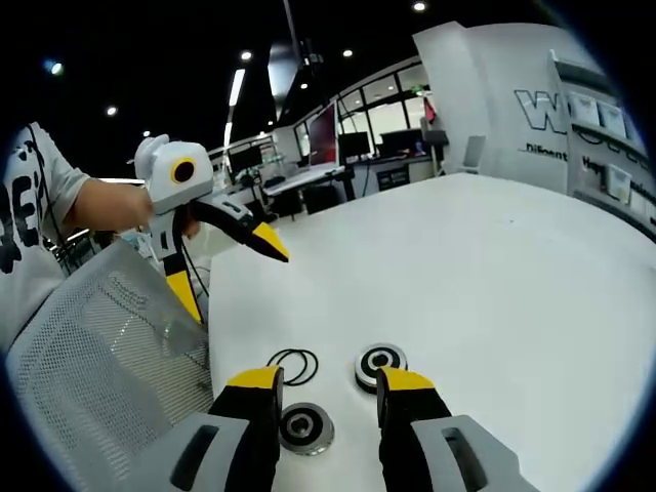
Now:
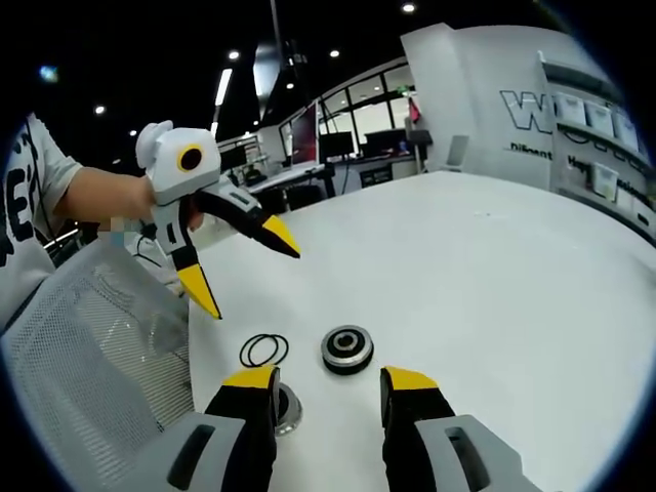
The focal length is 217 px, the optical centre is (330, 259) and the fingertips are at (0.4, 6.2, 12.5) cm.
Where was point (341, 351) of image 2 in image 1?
[369, 364]
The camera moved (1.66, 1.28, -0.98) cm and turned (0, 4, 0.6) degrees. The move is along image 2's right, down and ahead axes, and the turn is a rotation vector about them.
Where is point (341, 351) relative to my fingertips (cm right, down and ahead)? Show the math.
Match in image 1: (369, 364)
Lens distortion: too large to triangulate
Depth by eye ≈ 15.9 cm
Right of the camera ≈ 0.9 cm
Down from the camera ≈ 7.1 cm
From the fingertips = (right, down, depth) - fingertips = (0.9, 7.1, 15.9) - (0.4, 6.2, 12.5) = (0.5, 0.9, 3.4) cm
Between the fingers? no
